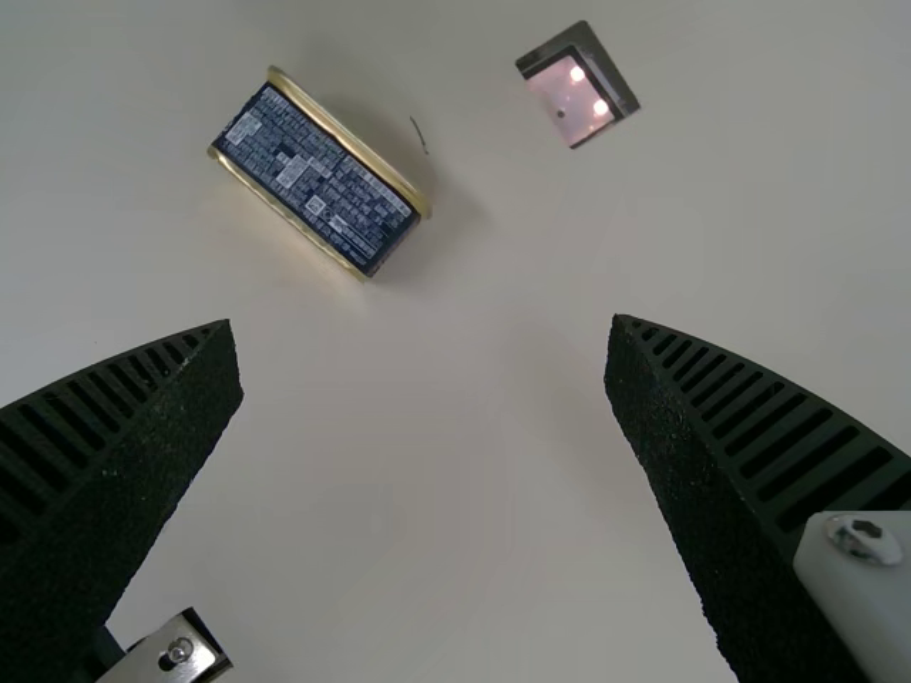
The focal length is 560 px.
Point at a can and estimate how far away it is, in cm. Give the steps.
Pixel: (286, 148)
Edge pixels: (242, 110), (397, 245)
Size in the image = √((397 − 242)² + (245 − 110)²) = 206 px
Actual size ≈ 9.3 cm
Distance = focal length × actual size ÷ size in the image = 560 × 9.3 ÷ 206 = 25.3 cm
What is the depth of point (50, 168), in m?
0.293
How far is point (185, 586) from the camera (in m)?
0.295
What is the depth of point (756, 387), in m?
0.090
